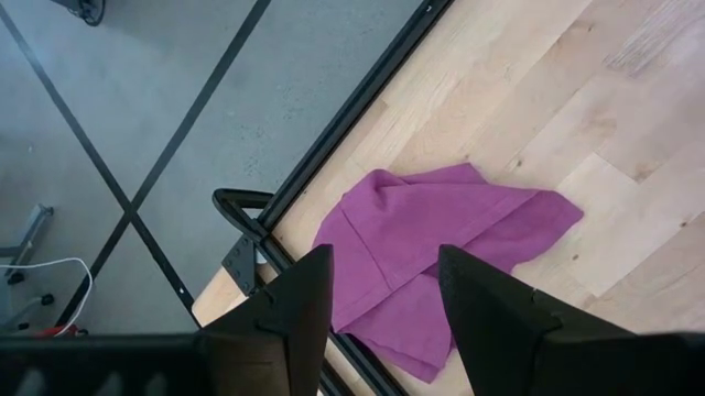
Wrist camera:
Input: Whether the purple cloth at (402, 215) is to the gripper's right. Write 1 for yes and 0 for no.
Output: 1
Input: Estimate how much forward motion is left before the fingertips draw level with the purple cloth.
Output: 24.0 centimetres.
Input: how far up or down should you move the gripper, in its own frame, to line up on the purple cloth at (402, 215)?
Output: Down by 8.1 centimetres.
